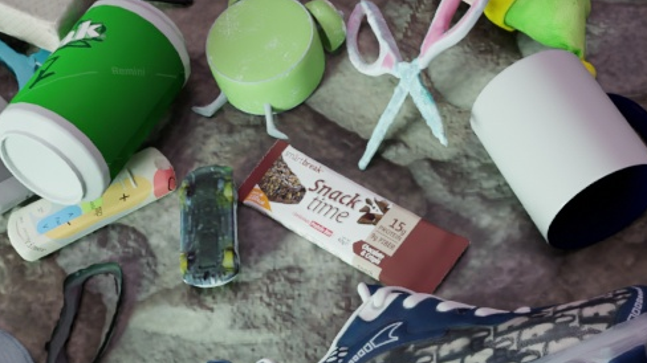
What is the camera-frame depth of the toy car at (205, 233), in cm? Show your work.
Edge pixels: (208, 165), (210, 288)
True size across the view ≈ 8.3 cm
Size in pixels = √((210 − 208)² + (288 − 165)²) = 123 px
Focal length ≈ 1220 px
Depth = focal length × true size / size in pixels = 1220 × 8.3 / 123 = 82.3 cm
